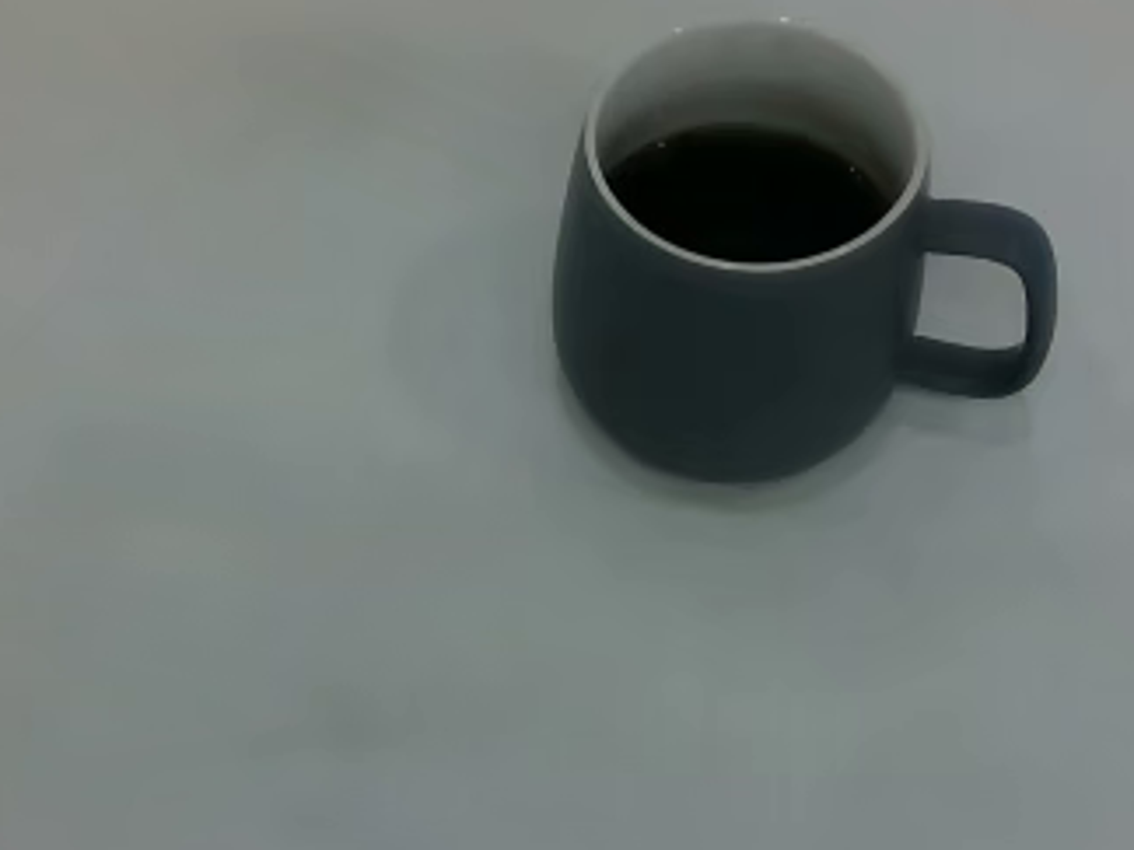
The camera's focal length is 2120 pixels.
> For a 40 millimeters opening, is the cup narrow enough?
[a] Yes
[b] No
[b]
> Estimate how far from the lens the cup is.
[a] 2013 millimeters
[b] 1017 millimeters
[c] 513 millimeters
[c]
